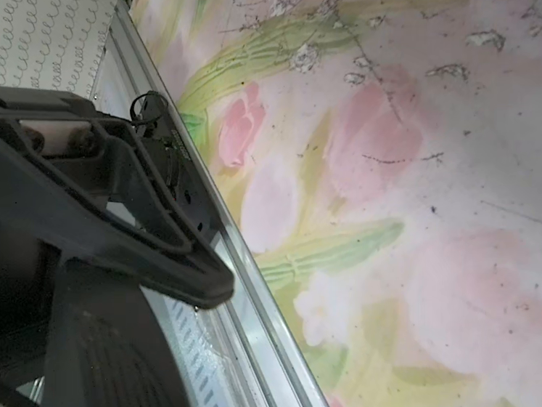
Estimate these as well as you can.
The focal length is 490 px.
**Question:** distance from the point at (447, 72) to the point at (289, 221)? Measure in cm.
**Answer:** 13

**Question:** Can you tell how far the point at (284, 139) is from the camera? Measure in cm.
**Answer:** 36

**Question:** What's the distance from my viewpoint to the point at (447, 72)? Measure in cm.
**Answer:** 27

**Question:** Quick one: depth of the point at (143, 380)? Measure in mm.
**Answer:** 86

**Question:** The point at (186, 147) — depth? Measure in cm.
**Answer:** 47

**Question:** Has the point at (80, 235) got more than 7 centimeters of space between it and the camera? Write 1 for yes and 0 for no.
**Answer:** 1

